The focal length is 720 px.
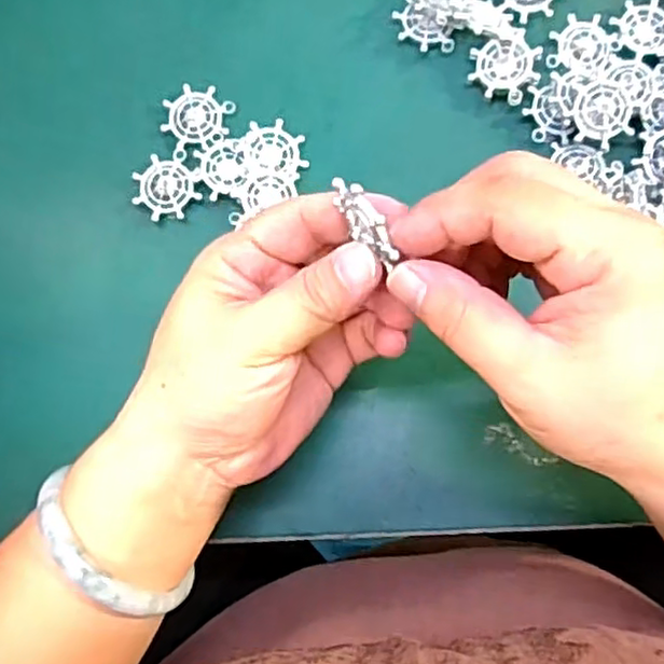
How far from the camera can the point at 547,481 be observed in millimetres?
305

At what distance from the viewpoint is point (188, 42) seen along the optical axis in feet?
1.217

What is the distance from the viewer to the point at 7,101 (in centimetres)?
37.8

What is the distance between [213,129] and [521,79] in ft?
0.482

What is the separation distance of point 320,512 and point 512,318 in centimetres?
14.4

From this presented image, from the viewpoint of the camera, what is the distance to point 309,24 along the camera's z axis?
1.210ft

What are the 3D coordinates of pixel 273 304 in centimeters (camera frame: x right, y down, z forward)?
(-1.9, -0.8, 23.8)

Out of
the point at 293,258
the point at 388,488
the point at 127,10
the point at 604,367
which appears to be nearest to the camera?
the point at 604,367

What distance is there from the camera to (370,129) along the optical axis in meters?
0.353

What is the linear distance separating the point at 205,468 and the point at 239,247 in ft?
0.260

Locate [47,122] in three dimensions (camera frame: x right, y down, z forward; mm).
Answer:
(-140, -102, 372)

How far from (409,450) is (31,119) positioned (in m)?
0.248

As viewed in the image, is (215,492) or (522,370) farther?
(215,492)

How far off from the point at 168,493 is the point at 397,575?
15.1 centimetres

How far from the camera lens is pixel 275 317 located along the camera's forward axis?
9.32 inches

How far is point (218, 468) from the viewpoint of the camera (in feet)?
0.840

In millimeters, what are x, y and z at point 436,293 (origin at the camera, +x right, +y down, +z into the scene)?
(32, -11, 219)

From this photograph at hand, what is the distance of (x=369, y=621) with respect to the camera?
0.313 meters

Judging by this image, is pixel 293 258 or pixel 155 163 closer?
pixel 293 258

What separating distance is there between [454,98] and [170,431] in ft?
0.699

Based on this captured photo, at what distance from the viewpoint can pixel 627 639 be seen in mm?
228

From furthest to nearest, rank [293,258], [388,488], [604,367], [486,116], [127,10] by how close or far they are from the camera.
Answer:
1. [127,10]
2. [486,116]
3. [388,488]
4. [293,258]
5. [604,367]

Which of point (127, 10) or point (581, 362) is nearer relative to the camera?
point (581, 362)
